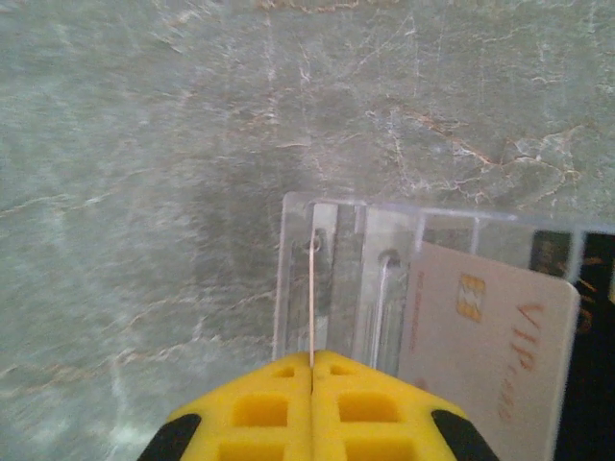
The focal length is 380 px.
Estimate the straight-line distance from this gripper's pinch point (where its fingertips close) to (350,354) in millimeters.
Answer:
62

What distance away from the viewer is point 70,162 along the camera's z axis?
0.129 m

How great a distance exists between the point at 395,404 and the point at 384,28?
0.416ft

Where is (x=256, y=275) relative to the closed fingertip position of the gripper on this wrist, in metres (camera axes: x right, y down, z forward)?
(-0.021, -0.017, 0.050)

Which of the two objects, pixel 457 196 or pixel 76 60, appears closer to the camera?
pixel 76 60

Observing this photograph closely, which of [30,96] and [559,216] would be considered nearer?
[30,96]

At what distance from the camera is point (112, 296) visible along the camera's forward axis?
0.137m

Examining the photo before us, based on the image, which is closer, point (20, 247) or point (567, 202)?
point (20, 247)

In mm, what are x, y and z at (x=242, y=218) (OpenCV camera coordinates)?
(-26, -3, 140)

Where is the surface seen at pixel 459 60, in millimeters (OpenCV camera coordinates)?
(57, -64, 142)

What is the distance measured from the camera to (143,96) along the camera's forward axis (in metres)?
0.129

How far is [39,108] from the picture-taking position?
126 mm

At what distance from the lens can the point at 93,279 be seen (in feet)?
0.444

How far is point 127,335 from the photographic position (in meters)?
0.140

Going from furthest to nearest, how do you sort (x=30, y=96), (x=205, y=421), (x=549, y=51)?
(x=549, y=51)
(x=30, y=96)
(x=205, y=421)

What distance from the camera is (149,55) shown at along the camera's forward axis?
0.128m

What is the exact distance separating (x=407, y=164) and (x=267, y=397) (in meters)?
0.104

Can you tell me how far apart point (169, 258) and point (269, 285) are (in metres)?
0.038

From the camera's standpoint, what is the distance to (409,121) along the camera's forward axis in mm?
143

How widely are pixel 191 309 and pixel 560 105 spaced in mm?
167

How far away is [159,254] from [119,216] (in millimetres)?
19

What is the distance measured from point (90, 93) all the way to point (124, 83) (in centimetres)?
1.2

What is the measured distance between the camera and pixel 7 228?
0.129 metres

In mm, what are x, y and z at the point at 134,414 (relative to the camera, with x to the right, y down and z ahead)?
(-69, 72, 144)

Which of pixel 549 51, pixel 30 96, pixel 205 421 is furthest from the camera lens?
pixel 549 51

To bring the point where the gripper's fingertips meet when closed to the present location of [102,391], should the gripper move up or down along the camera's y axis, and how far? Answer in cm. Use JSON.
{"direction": "down", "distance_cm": 2.7}

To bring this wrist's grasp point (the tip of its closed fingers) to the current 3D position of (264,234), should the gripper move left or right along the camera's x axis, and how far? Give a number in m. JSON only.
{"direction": "left", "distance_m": 0.018}
